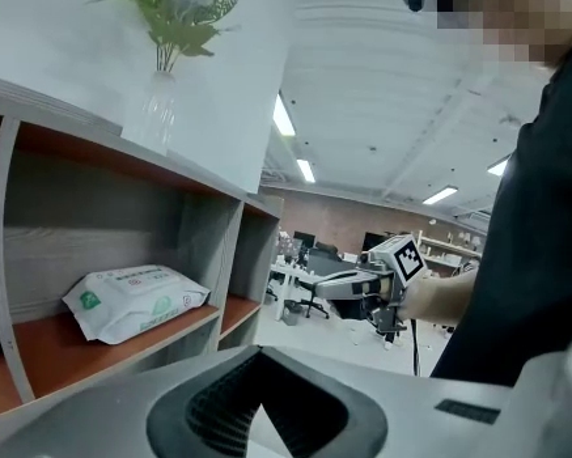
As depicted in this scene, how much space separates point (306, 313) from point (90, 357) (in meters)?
2.98

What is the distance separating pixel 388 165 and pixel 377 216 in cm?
145.0

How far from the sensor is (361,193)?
4320 mm

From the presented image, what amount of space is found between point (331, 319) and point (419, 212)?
3.09 m

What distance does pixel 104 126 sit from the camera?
179mm

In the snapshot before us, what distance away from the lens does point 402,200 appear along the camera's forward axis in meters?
4.17

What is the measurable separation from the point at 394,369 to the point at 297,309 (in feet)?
4.60

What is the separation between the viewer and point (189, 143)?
0.34 meters

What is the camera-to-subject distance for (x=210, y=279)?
13.42 inches

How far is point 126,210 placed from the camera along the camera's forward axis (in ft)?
0.80

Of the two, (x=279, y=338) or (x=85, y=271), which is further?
(x=279, y=338)

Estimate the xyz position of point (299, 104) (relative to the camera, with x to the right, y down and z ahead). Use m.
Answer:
(0.179, -1.444, 2.134)

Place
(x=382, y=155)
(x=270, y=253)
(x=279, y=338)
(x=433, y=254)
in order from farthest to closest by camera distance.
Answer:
(x=433, y=254) > (x=382, y=155) > (x=279, y=338) > (x=270, y=253)

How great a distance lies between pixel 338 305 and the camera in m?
0.32

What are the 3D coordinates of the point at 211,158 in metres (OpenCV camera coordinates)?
(-0.165, -0.162, 0.419)

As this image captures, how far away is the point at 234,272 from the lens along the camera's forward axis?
0.60m

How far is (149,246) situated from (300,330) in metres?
2.39

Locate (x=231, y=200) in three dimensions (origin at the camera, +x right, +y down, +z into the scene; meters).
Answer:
(-0.096, -0.051, 0.340)

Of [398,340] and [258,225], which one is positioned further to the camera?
[398,340]

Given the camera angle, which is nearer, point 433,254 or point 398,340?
point 398,340

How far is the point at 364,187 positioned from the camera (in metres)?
4.21

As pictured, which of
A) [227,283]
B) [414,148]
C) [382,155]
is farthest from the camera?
[382,155]

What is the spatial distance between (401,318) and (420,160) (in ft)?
9.99
